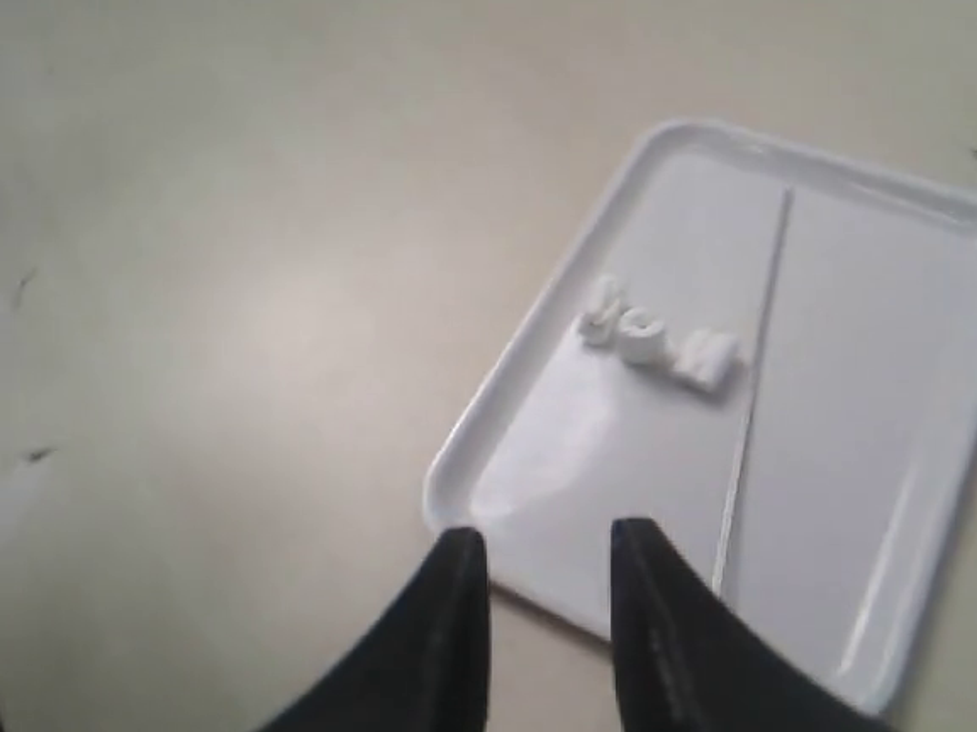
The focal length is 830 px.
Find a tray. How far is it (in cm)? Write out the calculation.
Pixel: (959, 353)
Opposite edges: (515, 332), (972, 474)
Size in the image = √((972 − 515)² + (474 − 332)²) = 479 px
True size ≈ 20.1 cm
Depth = focal length × true size ÷ size in the image = 830 × 20.1 ÷ 479 = 34.8 cm
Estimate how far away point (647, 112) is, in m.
0.467
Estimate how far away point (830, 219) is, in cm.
41.2
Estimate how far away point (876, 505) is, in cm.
33.7
